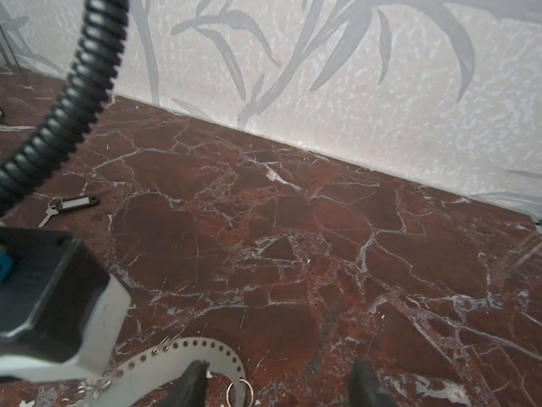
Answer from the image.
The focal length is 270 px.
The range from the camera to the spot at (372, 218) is 41.1 centimeters.
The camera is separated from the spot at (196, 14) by 49.6 centimeters.
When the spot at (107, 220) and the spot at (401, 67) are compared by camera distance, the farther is the spot at (401, 67).
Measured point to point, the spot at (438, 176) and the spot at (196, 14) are 52.2 centimeters apart.
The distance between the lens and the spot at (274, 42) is 48.2 centimeters.
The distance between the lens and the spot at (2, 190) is 7.3 centimeters.
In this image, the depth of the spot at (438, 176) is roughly 51.7 centimeters.
